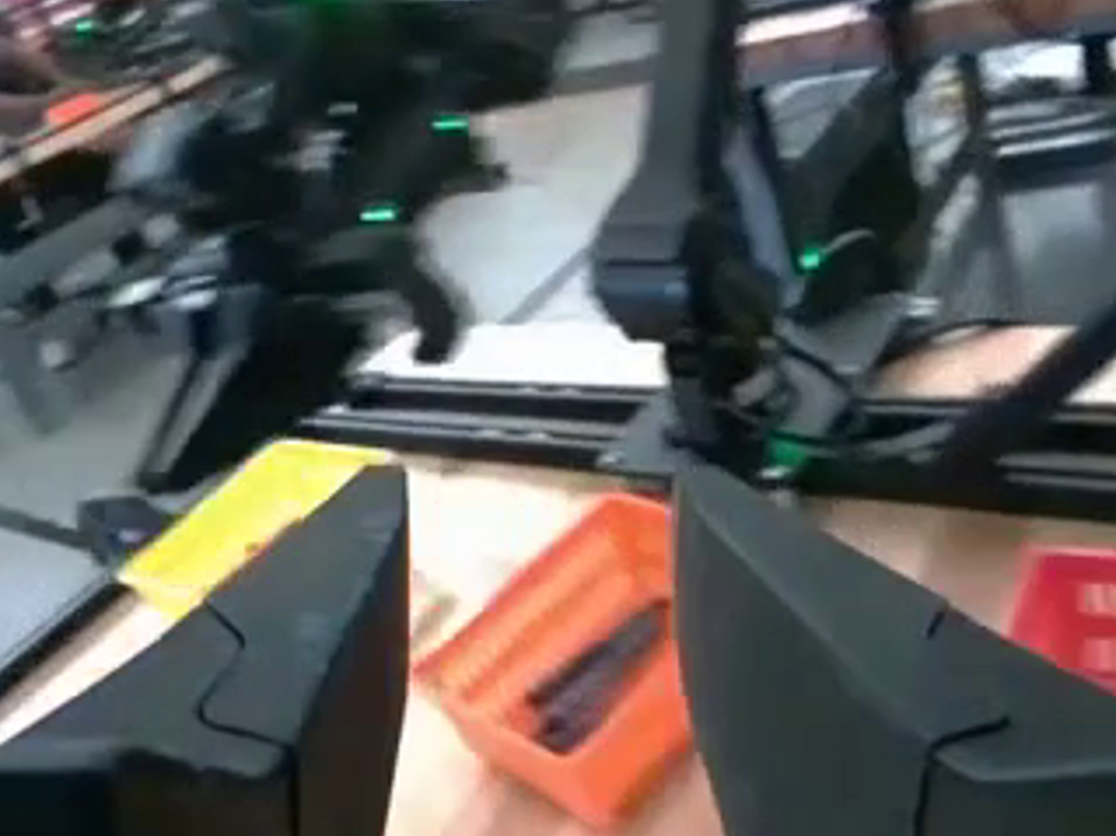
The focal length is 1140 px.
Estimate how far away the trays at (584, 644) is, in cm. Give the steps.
Actual span ≈ 11.5 cm
Endpoints: (519, 573), (685, 754)
Apparent span = √((685 - 519)² + (754 - 573)²) = 246 px
Distance = focal length · actual span / apparent span = 1140 · 11.5 / 246 = 53.3 cm
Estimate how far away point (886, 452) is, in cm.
58.9
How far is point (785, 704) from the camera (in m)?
0.077
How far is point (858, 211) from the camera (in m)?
2.144
